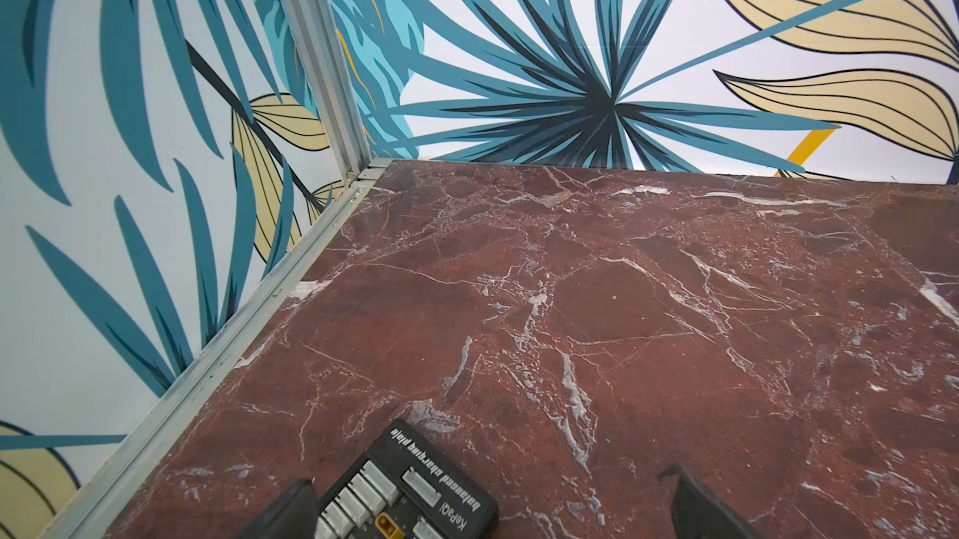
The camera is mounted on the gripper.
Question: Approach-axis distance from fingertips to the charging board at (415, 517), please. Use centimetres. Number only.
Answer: 3.5

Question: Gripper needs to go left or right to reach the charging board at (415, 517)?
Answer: left

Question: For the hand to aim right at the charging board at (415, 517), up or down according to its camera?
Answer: down

